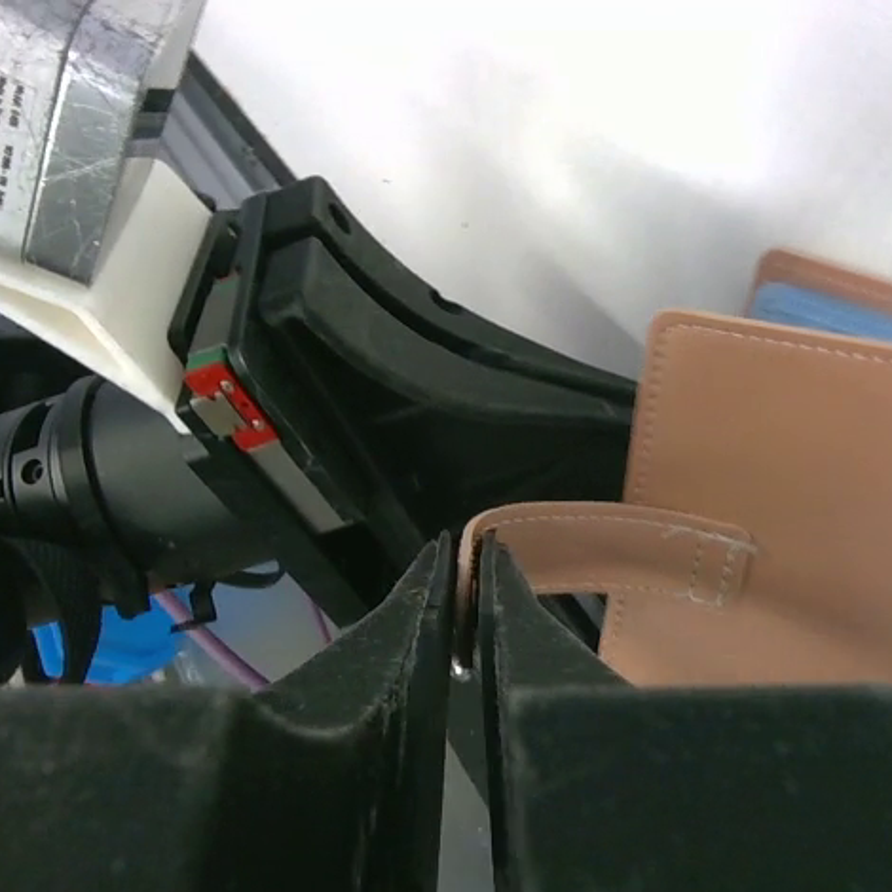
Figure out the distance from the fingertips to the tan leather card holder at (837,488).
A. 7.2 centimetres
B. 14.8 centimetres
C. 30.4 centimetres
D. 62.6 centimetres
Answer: A. 7.2 centimetres
